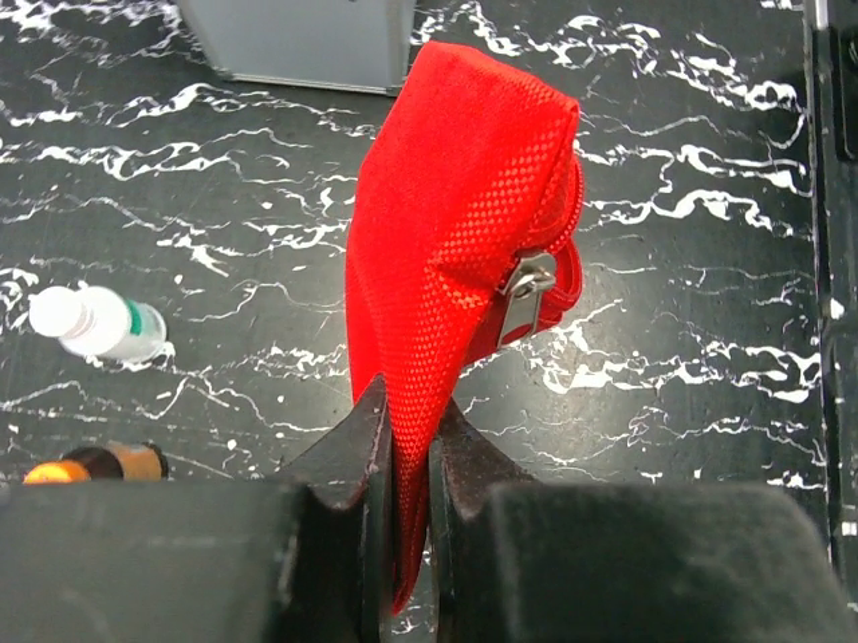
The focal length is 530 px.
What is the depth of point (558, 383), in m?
0.399
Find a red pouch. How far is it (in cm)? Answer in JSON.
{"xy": [472, 181], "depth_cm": 8.2}
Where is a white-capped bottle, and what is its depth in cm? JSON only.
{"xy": [94, 322], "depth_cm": 32.4}
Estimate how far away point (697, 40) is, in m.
0.453
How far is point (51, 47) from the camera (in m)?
0.446
